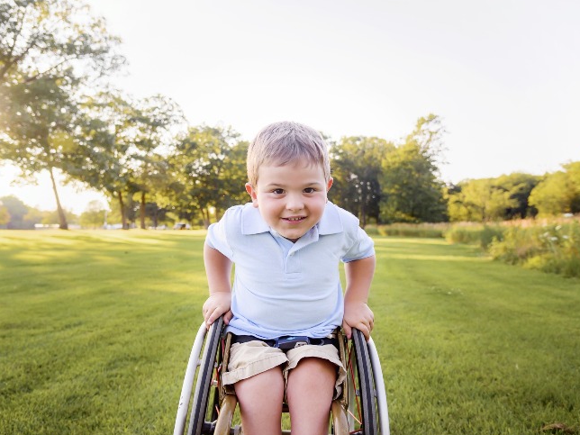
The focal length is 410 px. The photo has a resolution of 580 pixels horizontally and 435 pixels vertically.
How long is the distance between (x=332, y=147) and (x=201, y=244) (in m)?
35.9

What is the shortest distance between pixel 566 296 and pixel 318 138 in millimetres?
6882

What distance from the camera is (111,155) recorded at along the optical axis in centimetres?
2065

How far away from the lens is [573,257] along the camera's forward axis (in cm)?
903

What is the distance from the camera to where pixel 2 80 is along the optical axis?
18.4 metres

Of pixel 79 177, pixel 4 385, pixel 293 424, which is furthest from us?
pixel 79 177

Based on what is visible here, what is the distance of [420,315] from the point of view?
5.57 meters

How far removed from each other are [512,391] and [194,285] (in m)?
5.76

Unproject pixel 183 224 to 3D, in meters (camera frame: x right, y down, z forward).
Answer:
(-17.48, 1.17, 65.92)

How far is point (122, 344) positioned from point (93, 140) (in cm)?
1806

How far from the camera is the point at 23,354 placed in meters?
3.68

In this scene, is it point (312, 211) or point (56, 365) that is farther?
point (56, 365)

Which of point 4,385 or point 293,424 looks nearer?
point 293,424

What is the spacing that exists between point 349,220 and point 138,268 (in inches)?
359

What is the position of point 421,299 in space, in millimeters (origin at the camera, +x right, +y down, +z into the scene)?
(2129, 1334, 6709)

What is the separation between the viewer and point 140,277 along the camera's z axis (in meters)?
8.47

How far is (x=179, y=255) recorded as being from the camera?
13.4m

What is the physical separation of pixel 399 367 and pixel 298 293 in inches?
95.3

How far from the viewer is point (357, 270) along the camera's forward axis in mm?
1851

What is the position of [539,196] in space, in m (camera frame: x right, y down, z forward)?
(27.96, -2.33, 46.49)

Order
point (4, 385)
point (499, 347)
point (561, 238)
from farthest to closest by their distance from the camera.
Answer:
point (561, 238) → point (499, 347) → point (4, 385)

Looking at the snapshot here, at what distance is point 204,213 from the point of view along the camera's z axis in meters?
47.7

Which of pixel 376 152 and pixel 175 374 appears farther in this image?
pixel 376 152
